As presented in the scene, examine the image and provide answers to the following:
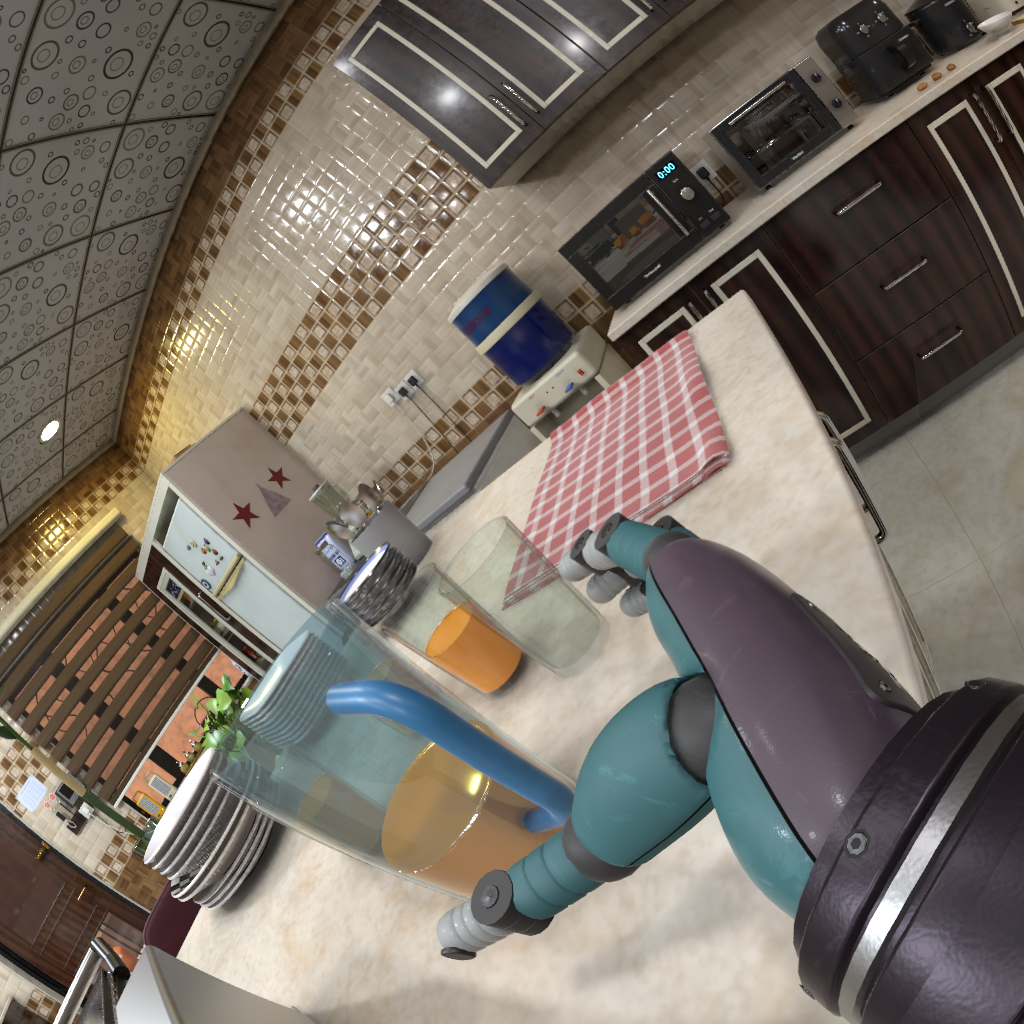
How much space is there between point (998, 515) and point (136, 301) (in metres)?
4.11

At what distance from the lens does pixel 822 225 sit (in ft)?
3.70

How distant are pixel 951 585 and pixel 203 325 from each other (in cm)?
353.9

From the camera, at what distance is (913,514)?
48.23 inches

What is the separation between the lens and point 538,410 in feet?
6.40

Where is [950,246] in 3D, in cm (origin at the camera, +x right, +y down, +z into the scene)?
(127.8, -77.4, 100.7)

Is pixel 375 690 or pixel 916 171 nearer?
pixel 375 690

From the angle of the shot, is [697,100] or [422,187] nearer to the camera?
[697,100]

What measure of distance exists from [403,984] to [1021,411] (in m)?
1.89

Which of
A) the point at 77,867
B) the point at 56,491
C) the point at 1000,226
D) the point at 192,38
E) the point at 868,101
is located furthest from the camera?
the point at 56,491

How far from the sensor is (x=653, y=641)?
33.5 cm

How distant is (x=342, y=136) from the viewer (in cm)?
177.9

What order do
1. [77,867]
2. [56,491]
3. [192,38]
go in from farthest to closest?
[56,491] → [77,867] → [192,38]

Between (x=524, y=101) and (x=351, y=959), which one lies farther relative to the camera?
(x=524, y=101)

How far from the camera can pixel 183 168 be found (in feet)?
6.24

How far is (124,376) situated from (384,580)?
137.38 inches

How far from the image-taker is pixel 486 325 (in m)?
1.83

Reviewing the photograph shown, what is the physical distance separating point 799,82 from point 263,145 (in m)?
2.23

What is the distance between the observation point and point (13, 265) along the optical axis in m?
1.31

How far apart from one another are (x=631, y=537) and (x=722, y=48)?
211.7 cm

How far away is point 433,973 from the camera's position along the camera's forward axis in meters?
0.23

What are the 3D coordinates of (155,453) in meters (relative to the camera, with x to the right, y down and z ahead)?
(-2.746, -0.451, 3.378)

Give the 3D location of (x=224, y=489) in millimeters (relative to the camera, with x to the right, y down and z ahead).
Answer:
(-1551, -121, 2538)
